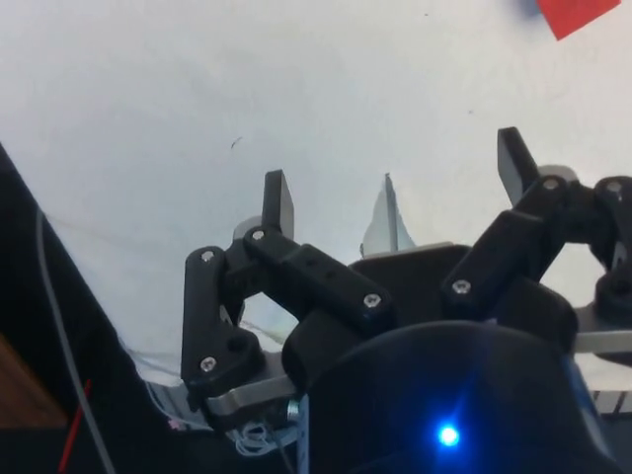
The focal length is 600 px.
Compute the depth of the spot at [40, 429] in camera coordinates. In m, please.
1.099 m
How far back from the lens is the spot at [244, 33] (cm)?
51.0 cm
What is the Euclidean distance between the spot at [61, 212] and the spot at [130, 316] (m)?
0.187 m
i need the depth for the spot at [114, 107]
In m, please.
0.568 m
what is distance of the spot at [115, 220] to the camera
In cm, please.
67.4 cm
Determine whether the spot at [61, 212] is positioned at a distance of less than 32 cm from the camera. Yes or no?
no
